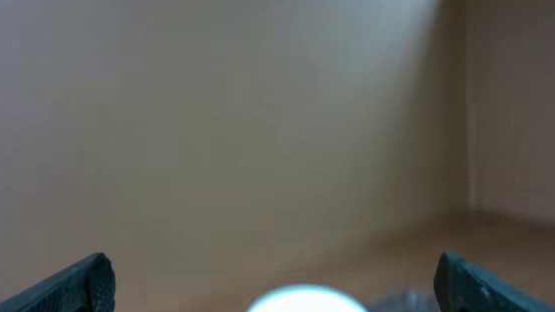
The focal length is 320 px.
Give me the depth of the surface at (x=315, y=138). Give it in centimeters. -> 73.5
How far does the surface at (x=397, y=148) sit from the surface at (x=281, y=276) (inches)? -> 17.7
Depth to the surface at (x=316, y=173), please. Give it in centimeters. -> 74.5
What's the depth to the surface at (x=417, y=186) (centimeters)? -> 90.2
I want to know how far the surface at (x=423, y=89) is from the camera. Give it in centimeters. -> 87.6
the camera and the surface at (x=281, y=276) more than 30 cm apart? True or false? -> True
